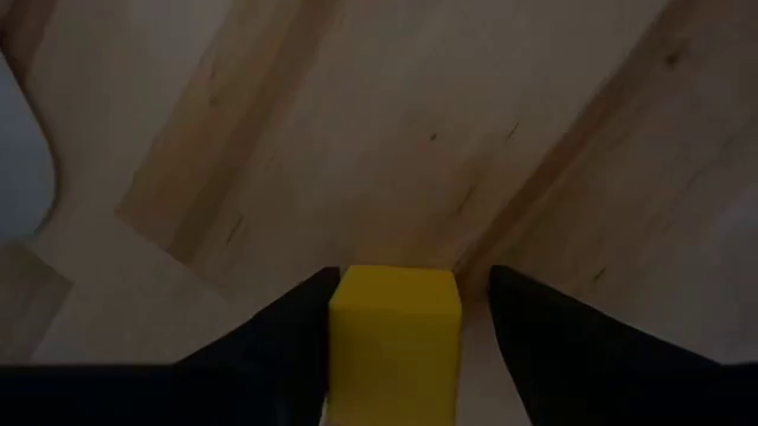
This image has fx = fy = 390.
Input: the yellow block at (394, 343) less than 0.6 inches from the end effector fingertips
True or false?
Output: False
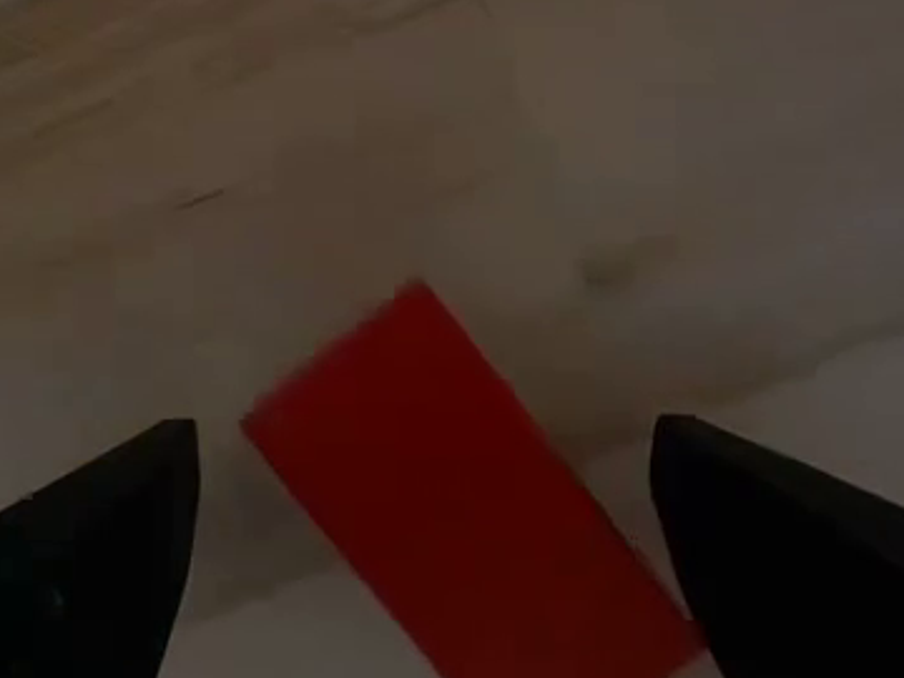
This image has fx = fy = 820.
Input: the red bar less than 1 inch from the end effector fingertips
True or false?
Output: True
